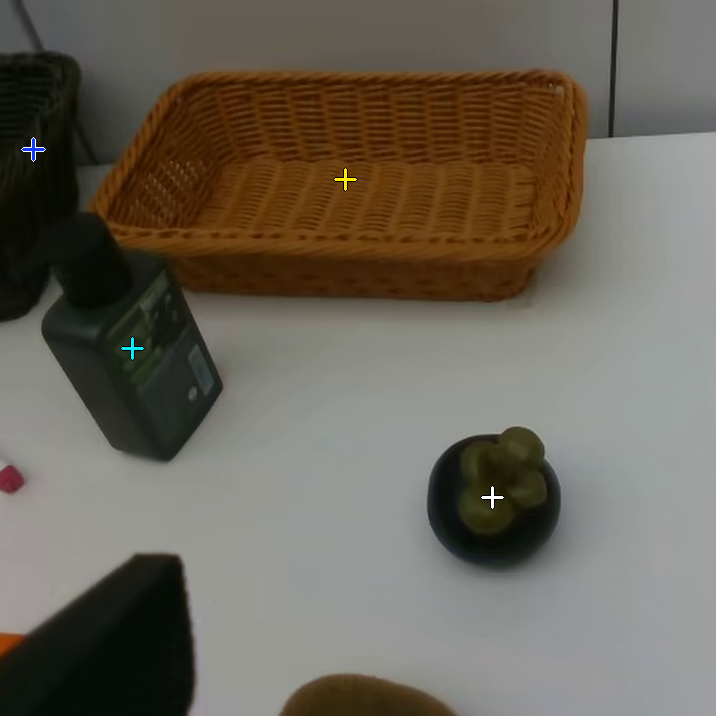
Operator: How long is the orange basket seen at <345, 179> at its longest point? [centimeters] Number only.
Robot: 32.0
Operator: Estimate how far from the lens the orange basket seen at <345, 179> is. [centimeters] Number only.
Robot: 67.9
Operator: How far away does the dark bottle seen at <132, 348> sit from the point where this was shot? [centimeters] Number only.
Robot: 44.2
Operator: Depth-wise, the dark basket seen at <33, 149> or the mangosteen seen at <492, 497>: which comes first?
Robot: mangosteen
